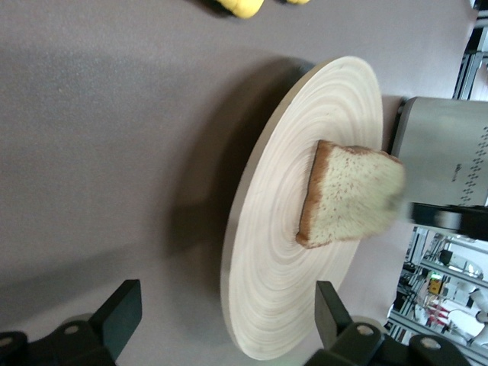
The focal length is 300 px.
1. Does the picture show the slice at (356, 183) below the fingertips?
No.
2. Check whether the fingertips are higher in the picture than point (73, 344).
Yes.
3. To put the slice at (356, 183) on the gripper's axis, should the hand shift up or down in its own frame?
Up.
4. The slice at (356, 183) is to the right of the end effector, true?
Yes.
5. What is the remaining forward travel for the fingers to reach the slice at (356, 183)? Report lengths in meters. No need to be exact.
~0.18 meters.
